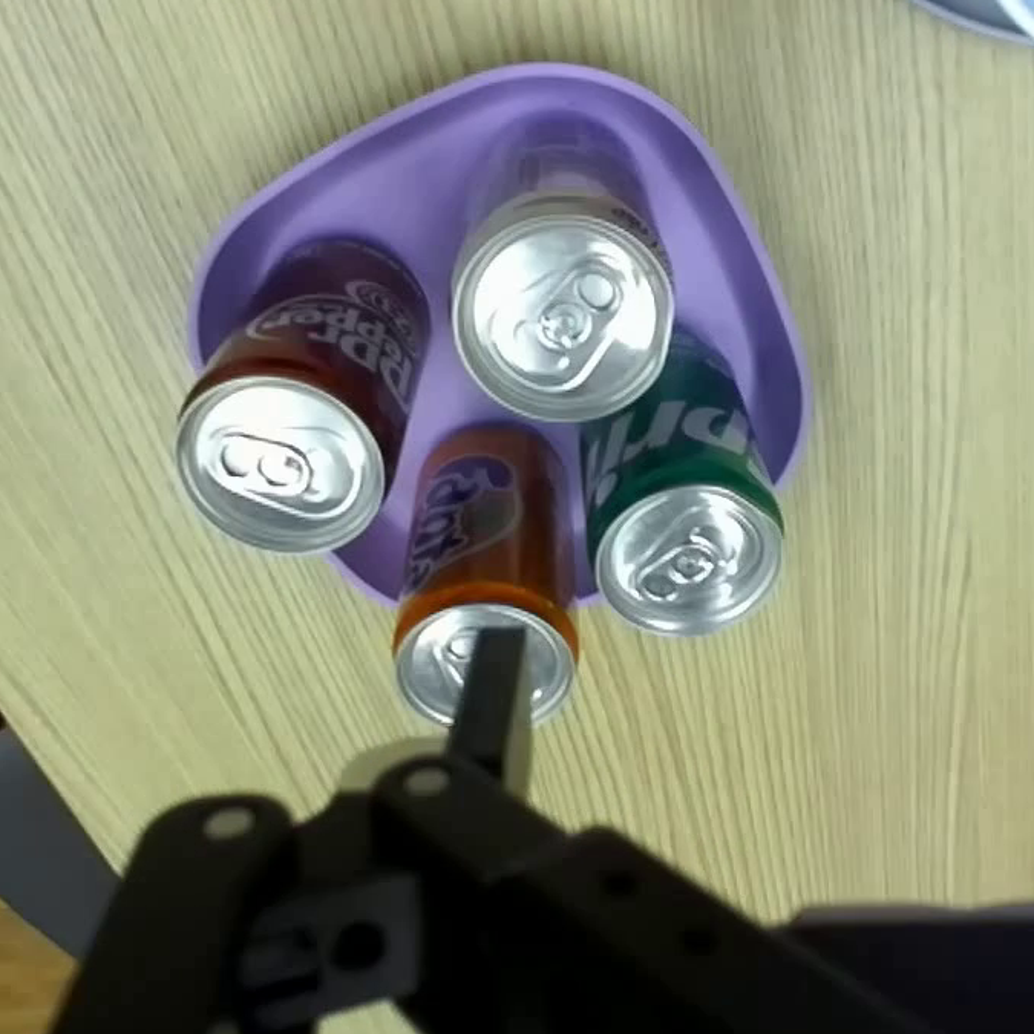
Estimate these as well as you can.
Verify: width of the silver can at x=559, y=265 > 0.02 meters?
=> Yes.
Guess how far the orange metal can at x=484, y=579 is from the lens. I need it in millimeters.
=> About 330 millimeters.
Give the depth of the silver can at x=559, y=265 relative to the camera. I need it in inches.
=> About 10 inches.
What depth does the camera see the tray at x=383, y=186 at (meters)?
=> About 0.35 meters.
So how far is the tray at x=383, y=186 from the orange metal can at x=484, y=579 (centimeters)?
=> About 13 centimeters.
